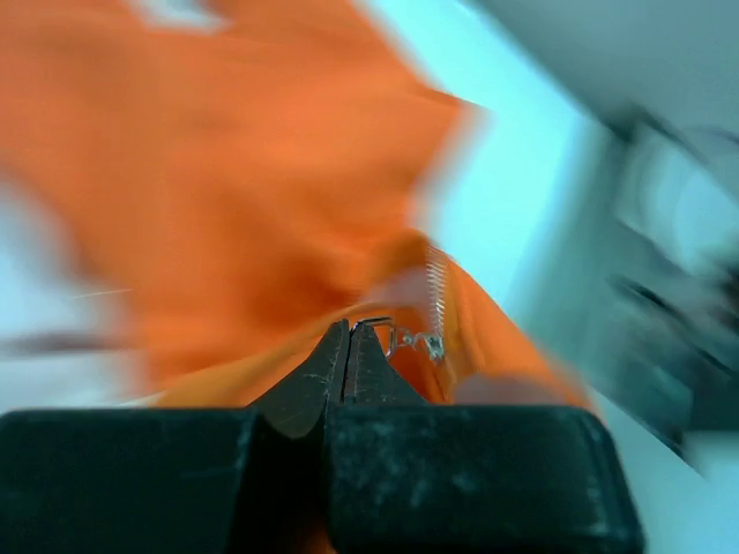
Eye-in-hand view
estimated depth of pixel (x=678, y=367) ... 0.422 metres.
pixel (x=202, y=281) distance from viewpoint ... 0.245 metres.
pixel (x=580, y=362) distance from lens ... 0.389 metres.
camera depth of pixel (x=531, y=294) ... 0.399 metres.
